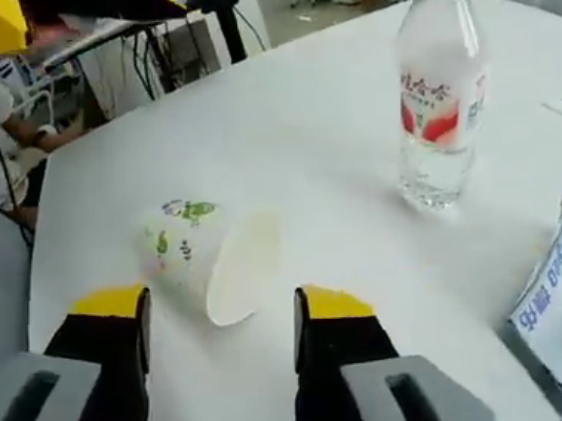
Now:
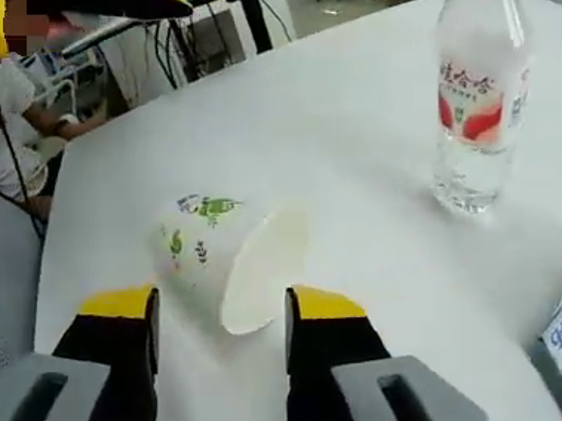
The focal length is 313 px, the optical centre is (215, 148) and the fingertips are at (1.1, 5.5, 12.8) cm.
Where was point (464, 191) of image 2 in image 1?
[428, 190]
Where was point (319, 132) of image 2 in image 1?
[291, 139]
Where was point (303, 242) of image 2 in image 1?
[276, 242]
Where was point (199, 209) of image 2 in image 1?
[182, 212]
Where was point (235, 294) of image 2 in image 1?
[217, 289]
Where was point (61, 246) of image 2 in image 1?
[50, 251]
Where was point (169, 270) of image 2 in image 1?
[155, 270]
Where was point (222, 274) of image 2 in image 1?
[206, 272]
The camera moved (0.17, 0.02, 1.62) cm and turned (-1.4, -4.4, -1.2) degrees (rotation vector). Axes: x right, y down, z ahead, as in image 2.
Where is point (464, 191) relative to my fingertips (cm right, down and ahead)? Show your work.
Same point in image 1: (428, 190)
Lens distortion: too large to triangulate
Depth by eye ≈ 14.8 cm
Right of the camera ≈ 15.6 cm
Down from the camera ≈ 2.7 cm
Offset = (right, down, depth) - fingertips = (15.6, 2.7, 14.8) - (1.1, 5.5, 12.8) = (14.5, -2.8, 2.0) cm
If I closed now, would that point be between the fingertips? no
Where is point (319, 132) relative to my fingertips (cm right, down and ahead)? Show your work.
Same point in image 1: (291, 139)
Lens distortion: small
Corrected for the turn = (291, 139) rotated by (1.4, 4.4, 1.2) degrees = (317, 133)
Shift in x = 317 - 319 = -2 px, too small to triangulate
Depth by eye ≈ 28.7 cm
Right of the camera ≈ 9.9 cm
Down from the camera ≈ -1.5 cm
Offset = (right, down, depth) - fingertips = (9.9, -1.5, 28.7) - (1.1, 5.5, 12.8) = (8.8, -7.0, 15.9) cm
If I closed now, would that point be between the fingertips? no
